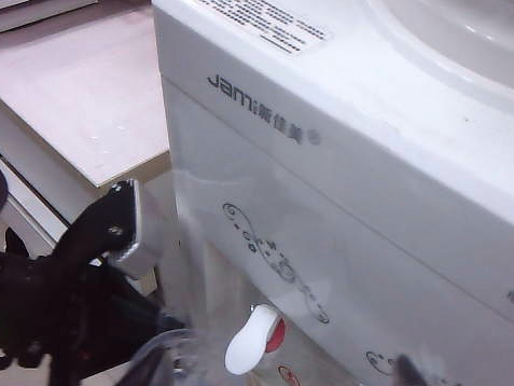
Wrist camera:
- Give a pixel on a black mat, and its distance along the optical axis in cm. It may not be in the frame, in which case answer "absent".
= absent
- How far should I advance the hand so its fingertips are level with the white vertical switch? Give it in cm. It may not be in the frame, in which case answer "absent".
= 12.8
